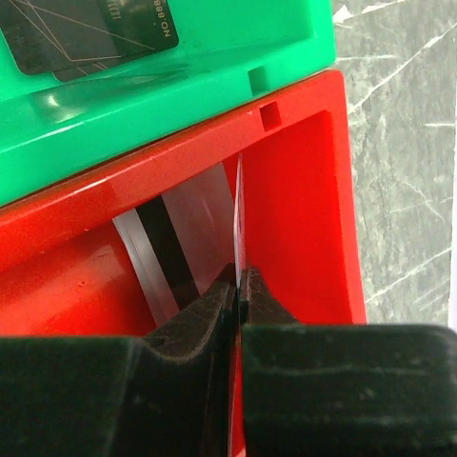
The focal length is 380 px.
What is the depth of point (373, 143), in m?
0.28
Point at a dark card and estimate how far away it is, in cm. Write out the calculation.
Position in the image: (53, 35)
Edge pixels: (6, 38), (177, 38)
Size in pixels = 177 - 6 = 171 px
True size ~ 6.2 cm
Depth = focal length * true size / size in pixels = 380 * 6.2 / 171 = 13.8 cm
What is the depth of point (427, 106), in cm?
32.5
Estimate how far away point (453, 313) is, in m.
0.50
